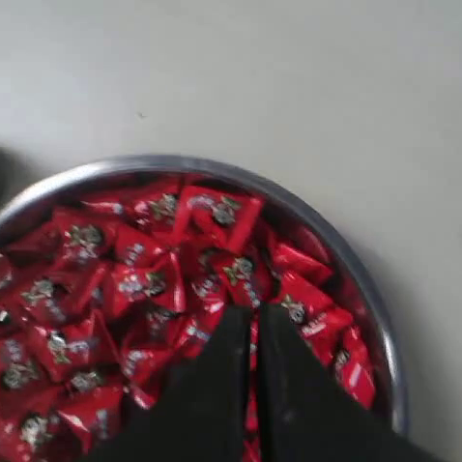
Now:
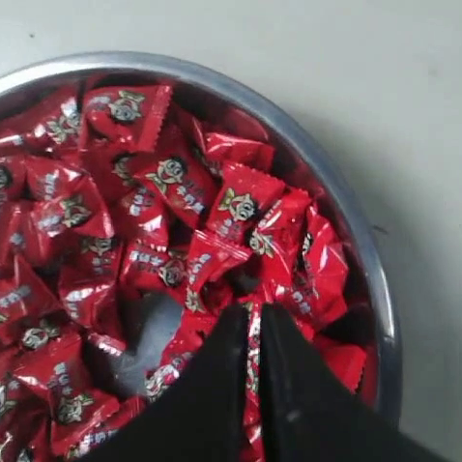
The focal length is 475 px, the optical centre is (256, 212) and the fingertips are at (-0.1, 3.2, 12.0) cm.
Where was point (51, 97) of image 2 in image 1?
[156, 181]
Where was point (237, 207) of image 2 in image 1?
[290, 312]
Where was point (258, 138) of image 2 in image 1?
[320, 259]
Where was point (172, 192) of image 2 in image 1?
[239, 286]
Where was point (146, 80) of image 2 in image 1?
[242, 192]
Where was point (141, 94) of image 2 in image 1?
[238, 203]
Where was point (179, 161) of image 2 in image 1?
[251, 262]
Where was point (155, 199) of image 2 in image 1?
[220, 287]
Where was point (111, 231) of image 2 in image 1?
[182, 307]
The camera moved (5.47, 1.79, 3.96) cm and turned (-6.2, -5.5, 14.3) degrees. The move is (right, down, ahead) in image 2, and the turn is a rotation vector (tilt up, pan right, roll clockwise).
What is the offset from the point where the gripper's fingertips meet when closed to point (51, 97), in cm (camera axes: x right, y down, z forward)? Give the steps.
In image 1: (156, 181)
Lens distortion: small
Without the rotation = (156, 181) rotated by (6.2, 5.5, -14.3) degrees = (191, 150)
Parallax in x = 191 − 51 = 140 px
Pixels from centre = 191 − 256 = -65 px
Depth = (focal length × move right − pixels from centre × move ahead) / parallax = (475 × 5.47 − (-65) × 3.96) / 140 = (2598.25 − (-257.4)) / 140 = 2855.65 / 140 = 20.4 cm
Right of the camera = (x − centre x) × depth / focal length = (51 − 256) × 20.4 / 475 = -8.8 cm
Down from the camera = (y − centre y) × depth / focal length = (97 − 212) × 20.4 / 475 = -4.9 cm
From the fingertips = (right, down, depth) − fingertips = (-8.8, -4.9, 20.4) − (-0.1, 3.2, 12.0) = (-8.7, -8.1, 8.4) cm
Between the fingers? no
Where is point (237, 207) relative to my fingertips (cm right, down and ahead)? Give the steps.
In image 1: (290, 312)
Lens distortion: small
Without the rotation = (290, 312) rotated by (6.2, 5.5, -14.3) degrees = (352, 244)
Parallax in x = 352 − 237 = 115 px
Pixels from centre = 352 − 256 = 96 px
Depth = (focal length × move right − pixels from centre × move ahead) / parallax = (475 × 5.47 − 96 × 3.96) / 115 = (2598.25 − 380.16) / 115 = 2218.09 / 115 = 19.3 cm
Right of the camera = (x − centre x) × depth / focal length = (237 − 256) × 19.3 / 475 = -0.8 cm
Down from the camera = (y − centre y) × depth / focal length = (207 − 212) × 19.3 / 475 = -0.2 cm
From the fingertips = (right, down, depth) − fingertips = (-0.8, -0.2, 19.3) − (-0.1, 3.2, 12.0) = (-0.7, -3.4, 7.3) cm
Between the fingers? no
